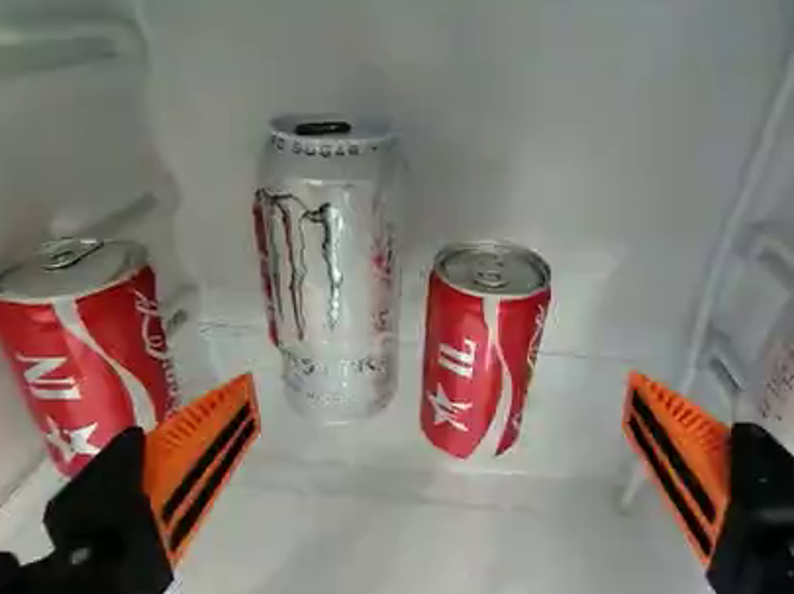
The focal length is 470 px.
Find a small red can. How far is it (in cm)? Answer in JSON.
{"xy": [485, 347], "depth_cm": 20.6}
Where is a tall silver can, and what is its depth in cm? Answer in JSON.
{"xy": [330, 265], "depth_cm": 20.5}
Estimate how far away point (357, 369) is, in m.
0.239
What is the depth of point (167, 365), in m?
0.217
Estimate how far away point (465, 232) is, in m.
0.308
